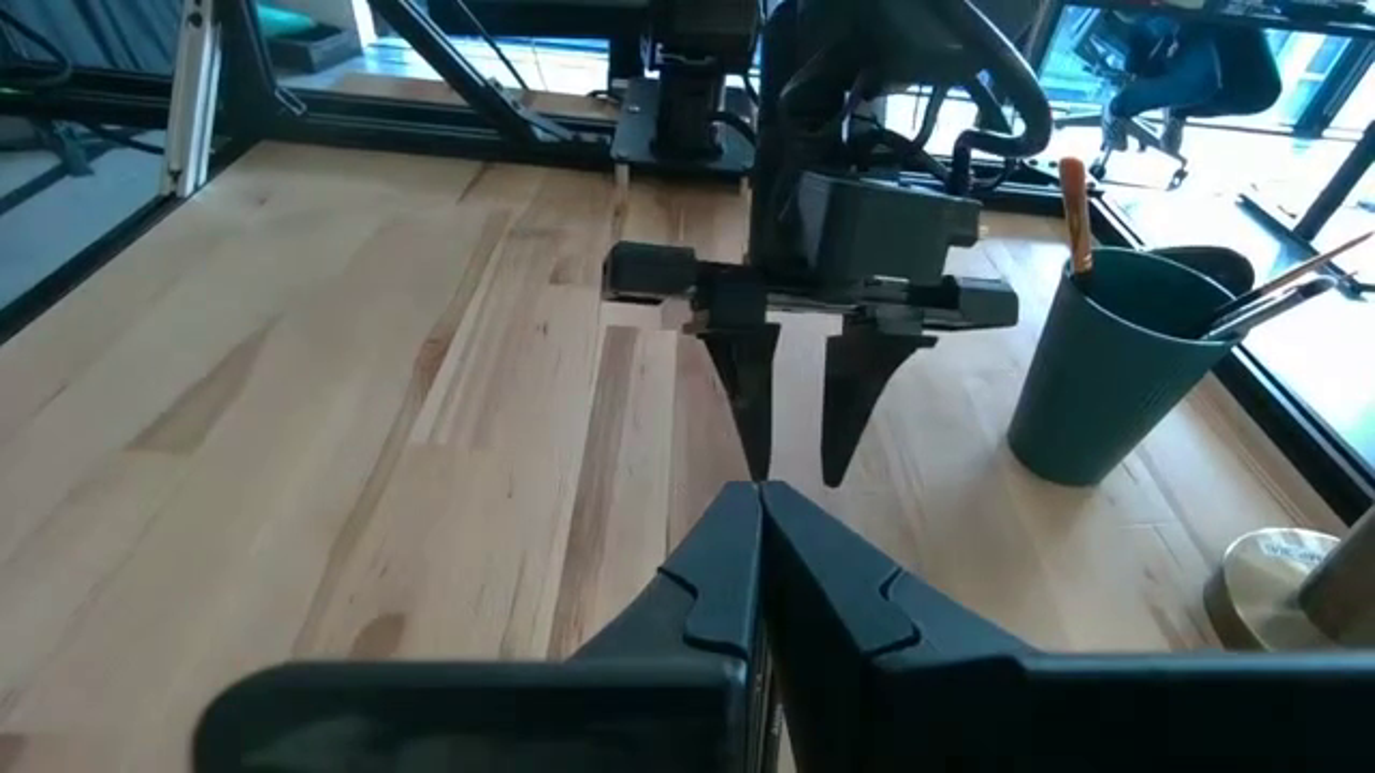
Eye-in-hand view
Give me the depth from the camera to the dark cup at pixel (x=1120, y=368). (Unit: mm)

313 millimeters.

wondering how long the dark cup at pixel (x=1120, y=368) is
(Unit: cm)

11.9 centimeters.

